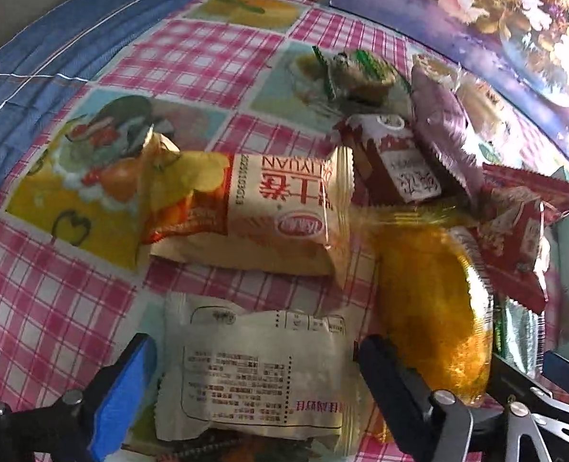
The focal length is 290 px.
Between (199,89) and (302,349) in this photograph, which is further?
(199,89)

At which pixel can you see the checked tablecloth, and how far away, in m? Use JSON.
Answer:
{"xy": [42, 313], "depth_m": 0.106}

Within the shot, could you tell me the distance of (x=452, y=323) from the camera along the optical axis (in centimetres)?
9.9

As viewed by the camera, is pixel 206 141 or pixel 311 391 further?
pixel 206 141

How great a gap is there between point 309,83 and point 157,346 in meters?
0.205

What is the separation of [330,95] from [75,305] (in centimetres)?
21.3

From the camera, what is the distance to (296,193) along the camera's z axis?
11.3cm

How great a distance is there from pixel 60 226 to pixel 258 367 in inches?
5.08

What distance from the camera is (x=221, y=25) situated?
0.773 ft

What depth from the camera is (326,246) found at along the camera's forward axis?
11.7 cm

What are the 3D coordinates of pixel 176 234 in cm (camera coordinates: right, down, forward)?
(-4.2, 0.1, 11.1)

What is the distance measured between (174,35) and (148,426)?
0.996ft

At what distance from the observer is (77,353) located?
10.3 centimetres

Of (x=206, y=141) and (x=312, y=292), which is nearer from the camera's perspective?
(x=312, y=292)

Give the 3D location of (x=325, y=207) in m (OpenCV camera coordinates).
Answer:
(0.017, -0.010, 0.117)

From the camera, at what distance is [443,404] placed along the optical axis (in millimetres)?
63

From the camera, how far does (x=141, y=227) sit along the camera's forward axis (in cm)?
11.2

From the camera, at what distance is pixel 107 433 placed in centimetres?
5.3
